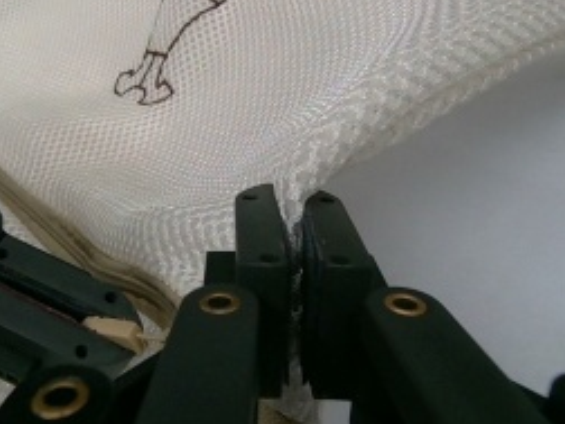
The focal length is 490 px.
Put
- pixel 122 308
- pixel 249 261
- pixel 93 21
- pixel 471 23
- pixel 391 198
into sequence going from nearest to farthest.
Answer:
pixel 249 261, pixel 122 308, pixel 471 23, pixel 391 198, pixel 93 21

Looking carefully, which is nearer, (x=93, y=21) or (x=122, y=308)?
(x=122, y=308)

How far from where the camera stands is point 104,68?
261 millimetres

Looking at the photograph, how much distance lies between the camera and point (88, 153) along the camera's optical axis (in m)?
0.22

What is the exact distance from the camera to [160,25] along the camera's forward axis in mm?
258

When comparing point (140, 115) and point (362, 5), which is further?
point (140, 115)

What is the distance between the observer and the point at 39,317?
0.365 feet

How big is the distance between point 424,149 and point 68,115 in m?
0.17

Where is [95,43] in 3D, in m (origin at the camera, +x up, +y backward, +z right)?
(0.098, -0.273, -0.109)

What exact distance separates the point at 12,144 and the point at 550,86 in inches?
9.92

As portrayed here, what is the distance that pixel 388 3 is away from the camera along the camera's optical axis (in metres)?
0.19

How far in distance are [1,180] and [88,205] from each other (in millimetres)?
57

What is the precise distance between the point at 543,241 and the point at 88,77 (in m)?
0.23

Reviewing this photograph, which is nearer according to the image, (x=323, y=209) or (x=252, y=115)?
(x=323, y=209)

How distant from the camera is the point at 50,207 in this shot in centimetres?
21.0

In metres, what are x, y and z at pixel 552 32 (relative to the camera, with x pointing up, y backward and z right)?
(0.056, -0.157, 0.083)

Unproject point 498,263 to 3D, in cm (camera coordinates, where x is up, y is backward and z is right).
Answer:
(-1.8, -17.5, 7.4)

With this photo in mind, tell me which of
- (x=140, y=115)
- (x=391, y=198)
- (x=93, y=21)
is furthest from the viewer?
(x=93, y=21)

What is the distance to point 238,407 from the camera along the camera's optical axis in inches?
2.09

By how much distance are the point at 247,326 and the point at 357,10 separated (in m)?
0.17

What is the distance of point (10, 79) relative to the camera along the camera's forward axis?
0.885 feet

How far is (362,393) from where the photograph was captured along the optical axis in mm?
76

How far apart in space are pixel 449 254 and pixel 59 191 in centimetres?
16.5
